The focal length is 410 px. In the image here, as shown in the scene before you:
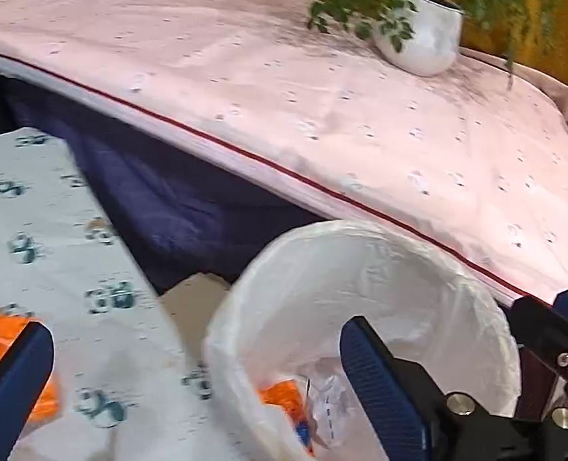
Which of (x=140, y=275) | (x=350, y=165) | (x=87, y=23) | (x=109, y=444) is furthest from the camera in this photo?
(x=87, y=23)

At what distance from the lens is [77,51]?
421mm

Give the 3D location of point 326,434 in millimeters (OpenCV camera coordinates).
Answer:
(51, 204, 374)

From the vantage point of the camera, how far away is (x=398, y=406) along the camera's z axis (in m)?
0.086

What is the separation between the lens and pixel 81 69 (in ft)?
1.323

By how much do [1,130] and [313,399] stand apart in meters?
0.735

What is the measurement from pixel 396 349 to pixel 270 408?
22.5 cm

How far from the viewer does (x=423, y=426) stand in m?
0.076

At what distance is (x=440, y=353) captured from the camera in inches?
14.46

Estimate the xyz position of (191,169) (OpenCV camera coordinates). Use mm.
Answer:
(-139, -92, 604)

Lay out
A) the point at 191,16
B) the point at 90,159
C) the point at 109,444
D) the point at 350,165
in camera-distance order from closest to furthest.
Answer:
the point at 109,444
the point at 350,165
the point at 191,16
the point at 90,159

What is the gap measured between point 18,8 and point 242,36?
0.438 m

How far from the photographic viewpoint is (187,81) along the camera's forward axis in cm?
41.0

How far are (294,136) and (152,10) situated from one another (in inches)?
17.24

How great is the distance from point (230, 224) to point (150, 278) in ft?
0.820

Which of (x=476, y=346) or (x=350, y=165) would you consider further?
(x=350, y=165)

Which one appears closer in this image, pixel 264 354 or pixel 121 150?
pixel 264 354

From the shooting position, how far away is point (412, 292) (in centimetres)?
38.6

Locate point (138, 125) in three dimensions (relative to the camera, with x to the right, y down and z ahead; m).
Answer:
(-0.148, -0.110, 0.394)

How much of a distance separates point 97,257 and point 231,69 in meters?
0.312

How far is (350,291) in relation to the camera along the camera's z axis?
16.21 inches

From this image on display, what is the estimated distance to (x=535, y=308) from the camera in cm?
14.2

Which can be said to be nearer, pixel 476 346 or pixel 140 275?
pixel 140 275
